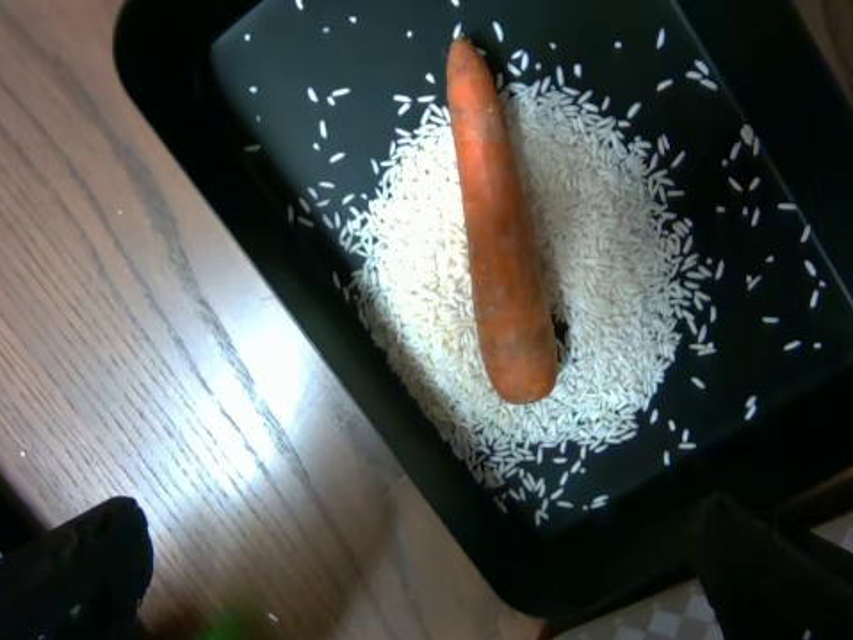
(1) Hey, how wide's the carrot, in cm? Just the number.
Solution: 2.2
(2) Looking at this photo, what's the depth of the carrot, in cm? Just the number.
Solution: 21.0
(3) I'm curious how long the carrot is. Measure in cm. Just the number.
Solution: 12.8
